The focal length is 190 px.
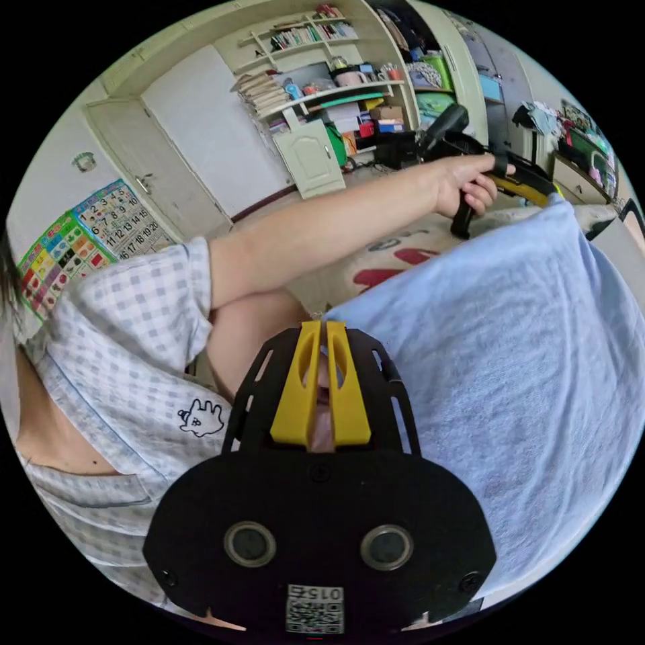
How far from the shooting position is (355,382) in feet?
0.250

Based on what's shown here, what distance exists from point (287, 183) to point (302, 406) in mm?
2383

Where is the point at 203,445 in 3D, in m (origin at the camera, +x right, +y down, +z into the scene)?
(-0.147, 0.149, 0.178)

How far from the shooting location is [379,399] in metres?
0.070

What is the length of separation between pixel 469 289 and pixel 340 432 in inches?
6.46

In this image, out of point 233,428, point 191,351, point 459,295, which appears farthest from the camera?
point 191,351

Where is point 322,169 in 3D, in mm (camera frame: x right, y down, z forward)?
(5, -1381, 1336)

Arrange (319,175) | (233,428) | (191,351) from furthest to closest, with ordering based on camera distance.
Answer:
(319,175)
(191,351)
(233,428)

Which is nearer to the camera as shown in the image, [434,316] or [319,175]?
[434,316]

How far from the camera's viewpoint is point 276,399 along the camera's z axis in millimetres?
70

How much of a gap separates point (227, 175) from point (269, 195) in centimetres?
55.0

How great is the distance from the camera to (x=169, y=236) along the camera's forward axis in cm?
111.9

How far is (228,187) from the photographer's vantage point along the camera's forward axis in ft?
5.379

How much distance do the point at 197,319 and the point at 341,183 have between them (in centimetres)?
188.9

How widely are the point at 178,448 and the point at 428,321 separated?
0.297 meters

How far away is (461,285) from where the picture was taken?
0.468 feet

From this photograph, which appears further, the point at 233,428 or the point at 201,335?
the point at 201,335

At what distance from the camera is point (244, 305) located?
230mm

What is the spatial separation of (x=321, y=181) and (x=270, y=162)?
2.193 ft

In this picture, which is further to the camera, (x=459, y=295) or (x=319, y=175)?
(x=319, y=175)

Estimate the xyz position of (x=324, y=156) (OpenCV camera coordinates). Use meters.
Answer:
(0.022, -1.434, 1.223)

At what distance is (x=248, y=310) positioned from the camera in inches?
9.13

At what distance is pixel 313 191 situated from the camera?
152.5cm
